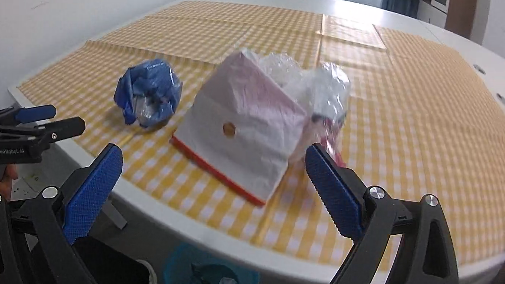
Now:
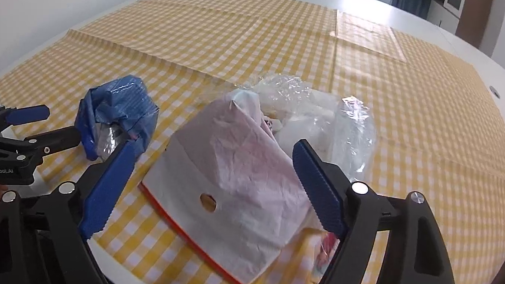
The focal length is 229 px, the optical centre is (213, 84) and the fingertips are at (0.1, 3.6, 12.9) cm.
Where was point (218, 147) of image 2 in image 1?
[234, 84]
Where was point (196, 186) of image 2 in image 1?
[218, 121]
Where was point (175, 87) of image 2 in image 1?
[190, 75]
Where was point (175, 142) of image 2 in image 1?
[200, 94]
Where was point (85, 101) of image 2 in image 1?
[125, 77]
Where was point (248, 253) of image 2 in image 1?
[263, 170]
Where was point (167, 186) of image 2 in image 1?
[194, 132]
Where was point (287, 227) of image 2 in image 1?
[289, 140]
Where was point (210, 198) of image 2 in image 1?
[230, 126]
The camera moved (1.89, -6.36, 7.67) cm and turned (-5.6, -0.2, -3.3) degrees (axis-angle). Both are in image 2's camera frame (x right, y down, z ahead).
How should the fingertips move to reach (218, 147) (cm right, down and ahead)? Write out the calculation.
In image 1: (234, 84)
Lens distortion: small
With the camera's turn undone = (234, 84) rotated by (5.6, 0.2, 3.3) degrees = (236, 63)
Parallax in y = 63 - 147 = -84 px
Pixels from centre = 63 - 84 = -21 px
Depth = (focal length * move down - pixels from centre * move ahead) / parallax = (229 * (-6.36) - (-21) * 7.67) / (-84) = (-1456.44 - (-161.07)) / (-84) = -1295.37 / (-84) = 15.4 cm
Right of the camera = (x - centre x) * depth / focal length = (218 - 213) * 15.4 / 229 = 0.3 cm
Down from the camera = (y - centre y) * depth / focal length = (147 - 84) * 15.4 / 229 = 4.2 cm
From the fingertips = (right, down, depth) - fingertips = (0.3, 4.2, 15.4) - (0.1, 3.6, 12.9) = (0.2, 0.6, 2.5) cm
Would closing now pinch that exact spot? no
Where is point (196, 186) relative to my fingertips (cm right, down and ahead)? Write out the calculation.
In image 1: (218, 121)
Lens distortion: too large to triangulate
Depth by eye ≈ 16.8 cm
Right of the camera ≈ -1.3 cm
Down from the camera ≈ 8.1 cm
From the fingertips = (right, down, depth) - fingertips = (-1.3, 8.1, 16.8) - (0.1, 3.6, 12.9) = (-1.4, 4.5, 3.9) cm
Would closing now pinch that exact spot? no
